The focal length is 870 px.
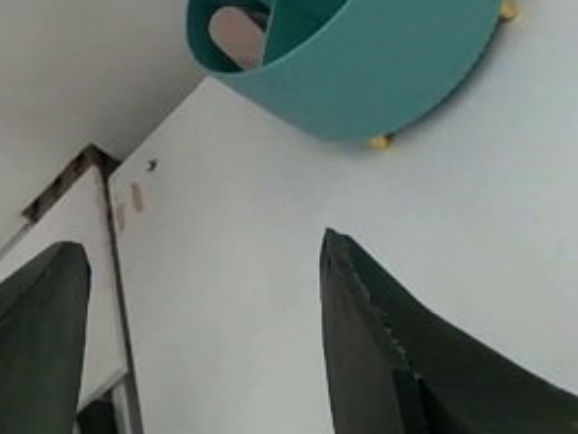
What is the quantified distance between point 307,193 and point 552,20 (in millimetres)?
154

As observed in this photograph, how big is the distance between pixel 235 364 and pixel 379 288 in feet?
1.153

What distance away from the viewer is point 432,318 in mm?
106

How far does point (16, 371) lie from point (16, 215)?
2.059ft

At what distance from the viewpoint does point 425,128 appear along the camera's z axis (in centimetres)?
42.9

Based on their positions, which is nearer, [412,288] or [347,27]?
[347,27]

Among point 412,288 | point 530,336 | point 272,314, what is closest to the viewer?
point 530,336

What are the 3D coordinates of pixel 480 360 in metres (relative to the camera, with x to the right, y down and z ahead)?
(0.020, 0.015, 0.093)

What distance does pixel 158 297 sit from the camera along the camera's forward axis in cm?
53.1

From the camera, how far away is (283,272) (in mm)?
461

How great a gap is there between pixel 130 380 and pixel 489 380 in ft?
1.492

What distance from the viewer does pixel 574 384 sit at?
32.7 cm

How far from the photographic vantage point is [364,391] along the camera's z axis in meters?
0.102

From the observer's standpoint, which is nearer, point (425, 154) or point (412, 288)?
point (412, 288)

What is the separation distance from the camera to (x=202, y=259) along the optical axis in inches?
20.27

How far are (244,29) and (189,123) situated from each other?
0.554 feet

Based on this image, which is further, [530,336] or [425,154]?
[425,154]

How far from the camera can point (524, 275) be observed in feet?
1.178

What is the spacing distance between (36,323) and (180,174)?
0.462 m

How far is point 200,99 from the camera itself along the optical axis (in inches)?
23.22

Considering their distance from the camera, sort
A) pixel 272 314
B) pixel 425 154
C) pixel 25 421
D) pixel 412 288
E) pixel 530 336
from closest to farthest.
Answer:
pixel 25 421 < pixel 530 336 < pixel 412 288 < pixel 425 154 < pixel 272 314

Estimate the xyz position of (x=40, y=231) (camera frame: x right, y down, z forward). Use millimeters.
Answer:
(-195, 11, 669)

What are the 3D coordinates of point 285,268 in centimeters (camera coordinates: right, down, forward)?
(-0.2, 2.6, 46.1)
